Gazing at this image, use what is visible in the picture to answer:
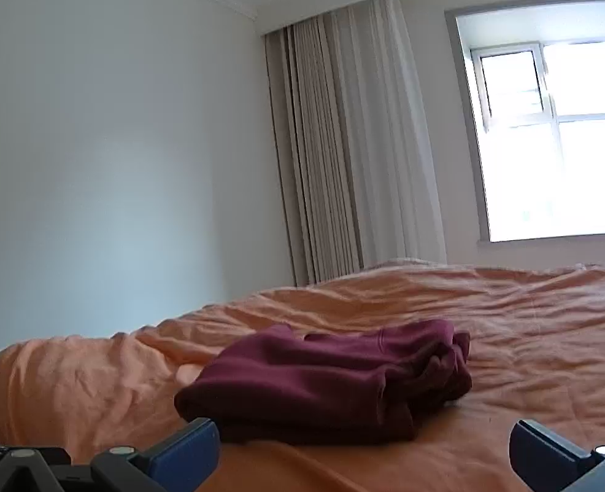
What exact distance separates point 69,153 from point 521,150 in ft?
9.221

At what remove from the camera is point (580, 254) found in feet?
8.281

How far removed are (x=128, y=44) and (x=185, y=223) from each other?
106.0 centimetres

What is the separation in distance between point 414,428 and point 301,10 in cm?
335.8

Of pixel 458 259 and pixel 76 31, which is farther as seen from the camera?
pixel 458 259

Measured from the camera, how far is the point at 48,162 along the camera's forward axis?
1.755m

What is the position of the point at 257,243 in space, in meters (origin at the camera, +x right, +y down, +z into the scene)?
(-0.302, -0.020, 3.055)

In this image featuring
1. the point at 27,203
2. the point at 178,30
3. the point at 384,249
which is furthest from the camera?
the point at 384,249

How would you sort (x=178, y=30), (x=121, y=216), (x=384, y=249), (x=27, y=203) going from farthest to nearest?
(x=384, y=249) > (x=178, y=30) > (x=121, y=216) > (x=27, y=203)

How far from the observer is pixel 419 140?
2.893 meters

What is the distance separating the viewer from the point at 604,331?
49.0 centimetres

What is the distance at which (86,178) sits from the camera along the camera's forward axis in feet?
6.343

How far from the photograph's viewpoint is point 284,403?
1.113 ft

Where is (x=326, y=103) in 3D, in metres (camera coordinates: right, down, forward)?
(0.148, -1.037, 3.203)

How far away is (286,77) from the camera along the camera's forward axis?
131.13 inches

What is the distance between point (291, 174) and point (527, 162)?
1711 millimetres

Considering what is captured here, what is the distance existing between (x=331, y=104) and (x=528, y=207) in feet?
5.171

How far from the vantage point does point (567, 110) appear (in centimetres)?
284.0

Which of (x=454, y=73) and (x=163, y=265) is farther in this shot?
(x=454, y=73)

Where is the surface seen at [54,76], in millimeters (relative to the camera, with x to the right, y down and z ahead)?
(-1146, -806, 1769)

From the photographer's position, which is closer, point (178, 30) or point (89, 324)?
point (89, 324)

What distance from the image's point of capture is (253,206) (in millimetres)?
3062

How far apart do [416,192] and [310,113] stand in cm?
99.2
